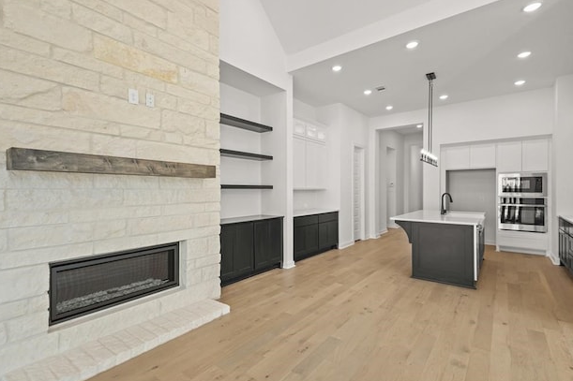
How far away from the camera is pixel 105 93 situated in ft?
7.64

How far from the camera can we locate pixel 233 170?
452 centimetres

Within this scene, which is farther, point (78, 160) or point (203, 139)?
point (203, 139)

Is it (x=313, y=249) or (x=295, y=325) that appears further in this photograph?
(x=313, y=249)

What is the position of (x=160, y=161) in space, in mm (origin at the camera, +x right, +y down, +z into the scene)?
(-1137, -264, 2603)

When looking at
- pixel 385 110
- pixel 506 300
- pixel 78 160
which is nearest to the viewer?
pixel 78 160

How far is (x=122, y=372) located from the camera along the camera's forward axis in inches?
78.2

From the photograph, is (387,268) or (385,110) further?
(385,110)

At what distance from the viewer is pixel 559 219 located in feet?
15.4

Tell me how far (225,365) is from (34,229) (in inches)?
64.2

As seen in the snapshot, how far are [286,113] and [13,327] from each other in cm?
391

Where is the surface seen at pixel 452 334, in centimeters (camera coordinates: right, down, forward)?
(143, 125, 247)

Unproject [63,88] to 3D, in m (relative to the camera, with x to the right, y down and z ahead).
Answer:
(-1.63, -0.75, 2.11)

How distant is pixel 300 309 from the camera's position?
9.82ft

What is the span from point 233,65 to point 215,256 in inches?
95.6

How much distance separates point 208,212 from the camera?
3151mm

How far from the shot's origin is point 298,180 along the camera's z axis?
5.53m

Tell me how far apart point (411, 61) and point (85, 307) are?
484cm

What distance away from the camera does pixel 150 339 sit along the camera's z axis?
228 cm

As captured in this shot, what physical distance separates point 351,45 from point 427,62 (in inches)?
48.0

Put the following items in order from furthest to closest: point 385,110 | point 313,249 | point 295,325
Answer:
point 385,110
point 313,249
point 295,325

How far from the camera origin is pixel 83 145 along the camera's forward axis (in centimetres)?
221

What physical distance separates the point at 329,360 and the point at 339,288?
155cm
